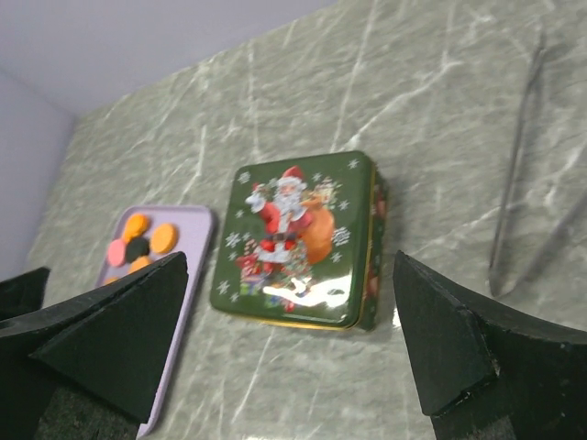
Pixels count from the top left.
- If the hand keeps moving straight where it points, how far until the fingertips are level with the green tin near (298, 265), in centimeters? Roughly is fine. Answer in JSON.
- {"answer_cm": 10}
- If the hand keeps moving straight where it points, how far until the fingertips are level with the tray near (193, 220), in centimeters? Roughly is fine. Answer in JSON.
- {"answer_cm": 26}
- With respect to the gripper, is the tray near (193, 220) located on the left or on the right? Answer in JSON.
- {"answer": "left"}
